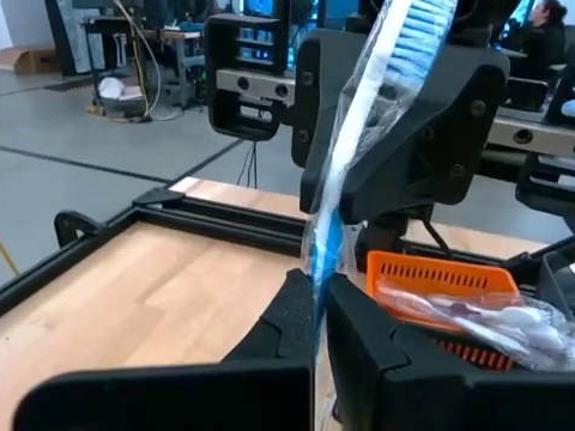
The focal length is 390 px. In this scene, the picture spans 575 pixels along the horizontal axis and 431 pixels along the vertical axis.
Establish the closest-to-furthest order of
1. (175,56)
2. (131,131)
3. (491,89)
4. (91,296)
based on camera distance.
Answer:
(491,89) → (91,296) → (131,131) → (175,56)

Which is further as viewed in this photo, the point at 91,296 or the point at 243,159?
the point at 243,159

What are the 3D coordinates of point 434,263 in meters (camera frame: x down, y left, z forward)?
(0.054, -0.164, 0.433)

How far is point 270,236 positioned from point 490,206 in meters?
2.502

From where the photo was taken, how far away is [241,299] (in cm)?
44.2

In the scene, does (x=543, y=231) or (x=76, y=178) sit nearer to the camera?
(x=543, y=231)

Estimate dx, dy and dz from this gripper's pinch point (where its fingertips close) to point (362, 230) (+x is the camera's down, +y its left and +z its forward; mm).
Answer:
(-1, -88, 397)

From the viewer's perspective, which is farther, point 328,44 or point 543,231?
point 543,231

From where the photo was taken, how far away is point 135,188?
104.29 inches

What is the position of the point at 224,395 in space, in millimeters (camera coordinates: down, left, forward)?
(17, 6, 36)

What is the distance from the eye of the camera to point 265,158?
126.24 inches

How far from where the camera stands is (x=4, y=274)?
1764 mm

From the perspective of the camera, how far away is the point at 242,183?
9.177 feet

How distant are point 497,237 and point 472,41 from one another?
0.519m

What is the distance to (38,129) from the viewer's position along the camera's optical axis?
143.43 inches

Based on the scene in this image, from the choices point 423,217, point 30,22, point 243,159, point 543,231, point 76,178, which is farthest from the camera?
point 30,22

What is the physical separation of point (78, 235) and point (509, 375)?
0.575 m

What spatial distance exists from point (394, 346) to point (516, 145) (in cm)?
11.7

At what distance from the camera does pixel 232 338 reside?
15.35 inches

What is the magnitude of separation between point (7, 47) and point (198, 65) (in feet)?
10.335

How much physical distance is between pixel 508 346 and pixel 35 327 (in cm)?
43.4

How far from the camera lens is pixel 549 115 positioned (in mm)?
146

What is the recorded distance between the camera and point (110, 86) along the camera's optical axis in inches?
163.61

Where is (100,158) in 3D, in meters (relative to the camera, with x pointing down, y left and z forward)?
(-0.455, 1.502, 3.083)

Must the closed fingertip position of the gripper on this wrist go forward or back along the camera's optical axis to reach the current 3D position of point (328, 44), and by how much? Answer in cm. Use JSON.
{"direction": "forward", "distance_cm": 3.4}

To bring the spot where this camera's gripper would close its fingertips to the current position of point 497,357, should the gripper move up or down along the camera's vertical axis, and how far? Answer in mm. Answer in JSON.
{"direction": "down", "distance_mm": 98}

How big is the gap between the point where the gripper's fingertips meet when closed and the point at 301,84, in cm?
8.7
